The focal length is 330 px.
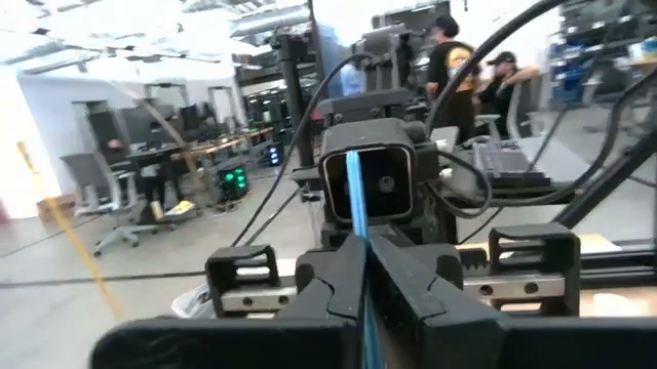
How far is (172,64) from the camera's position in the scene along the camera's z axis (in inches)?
198.65

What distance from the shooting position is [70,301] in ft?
8.261

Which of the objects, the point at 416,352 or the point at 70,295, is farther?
the point at 70,295

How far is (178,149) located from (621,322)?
4.374m

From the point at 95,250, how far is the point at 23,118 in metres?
2.421

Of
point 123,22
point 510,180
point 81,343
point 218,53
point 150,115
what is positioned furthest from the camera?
point 218,53

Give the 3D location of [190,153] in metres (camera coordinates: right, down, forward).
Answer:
(-1.705, -0.417, 4.016)

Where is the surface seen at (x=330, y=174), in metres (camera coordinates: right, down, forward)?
(-0.001, -0.007, 0.183)

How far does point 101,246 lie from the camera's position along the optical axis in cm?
352.0

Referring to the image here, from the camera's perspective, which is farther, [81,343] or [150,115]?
[150,115]

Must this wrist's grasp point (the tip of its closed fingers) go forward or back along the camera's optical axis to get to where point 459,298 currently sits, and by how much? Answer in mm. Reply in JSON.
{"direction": "back", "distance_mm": 45}

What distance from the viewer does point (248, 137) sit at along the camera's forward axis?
5101 mm

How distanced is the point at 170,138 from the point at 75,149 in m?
1.782

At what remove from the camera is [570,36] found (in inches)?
184.35

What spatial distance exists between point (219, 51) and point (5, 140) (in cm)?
305.8

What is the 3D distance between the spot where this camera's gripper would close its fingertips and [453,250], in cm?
6.0

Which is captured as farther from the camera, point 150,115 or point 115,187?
point 150,115

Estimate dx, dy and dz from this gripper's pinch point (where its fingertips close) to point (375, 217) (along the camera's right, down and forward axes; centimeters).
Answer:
(1.5, -0.2, 8.0)

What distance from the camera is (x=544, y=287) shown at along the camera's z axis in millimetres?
159

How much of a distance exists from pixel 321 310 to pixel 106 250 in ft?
13.865

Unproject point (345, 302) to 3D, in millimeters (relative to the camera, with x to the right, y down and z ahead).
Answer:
(3, 22, 64)

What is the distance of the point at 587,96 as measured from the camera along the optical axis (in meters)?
4.822

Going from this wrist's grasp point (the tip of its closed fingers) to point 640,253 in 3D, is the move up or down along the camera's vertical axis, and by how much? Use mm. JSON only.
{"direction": "down", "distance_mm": 82}

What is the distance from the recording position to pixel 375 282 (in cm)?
9.3

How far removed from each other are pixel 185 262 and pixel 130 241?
1139 mm

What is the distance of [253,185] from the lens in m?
4.978

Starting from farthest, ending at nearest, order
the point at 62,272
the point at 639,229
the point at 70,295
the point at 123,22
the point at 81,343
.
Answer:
1. the point at 123,22
2. the point at 62,272
3. the point at 70,295
4. the point at 639,229
5. the point at 81,343
